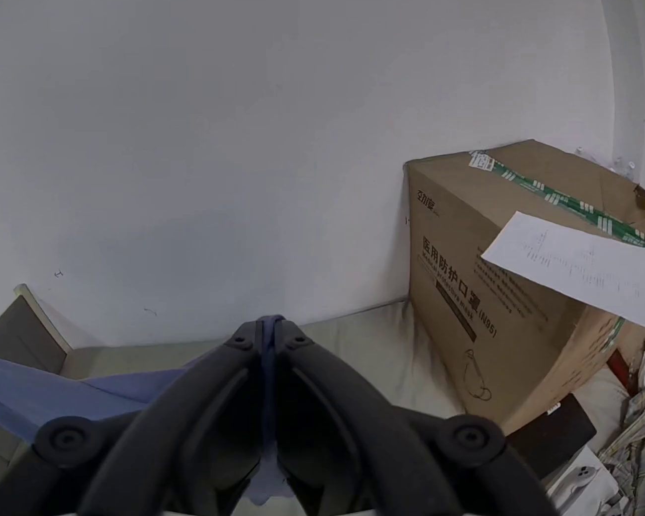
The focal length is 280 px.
measured depth of pixel (248, 238) (cm):
80.0
pixel (496, 268)-pixel (475, 178) closer to camera:
pixel (496, 268)
pixel (248, 238) distance from pixel (496, 268) (cm):
63.7
camera depth of pixel (83, 64) (cm):
42.1
Euclidean distance pixel (451, 387) to pixel (83, 64) (cm):
133.0
